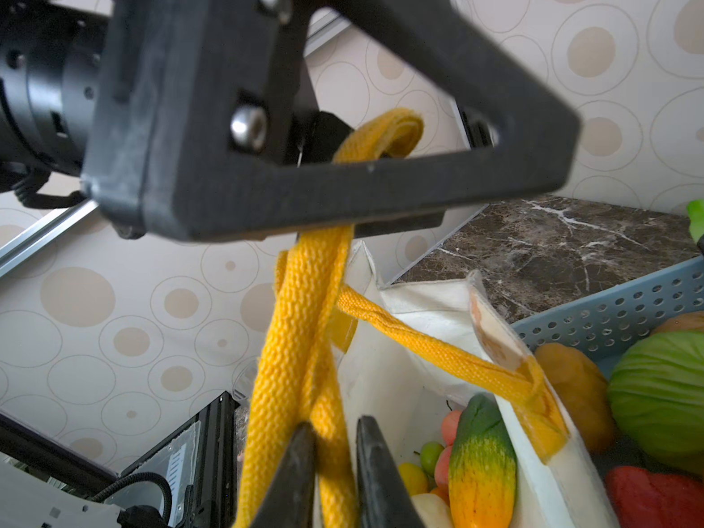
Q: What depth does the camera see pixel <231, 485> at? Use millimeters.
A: 470 mm.
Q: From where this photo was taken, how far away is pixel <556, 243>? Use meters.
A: 0.483 m.
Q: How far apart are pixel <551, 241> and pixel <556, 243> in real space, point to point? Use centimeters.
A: 1.0 cm.
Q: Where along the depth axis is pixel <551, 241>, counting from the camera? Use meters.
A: 0.492 m.
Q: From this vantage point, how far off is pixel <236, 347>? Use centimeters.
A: 61.8 cm.
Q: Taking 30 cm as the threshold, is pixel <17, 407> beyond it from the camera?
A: Yes.
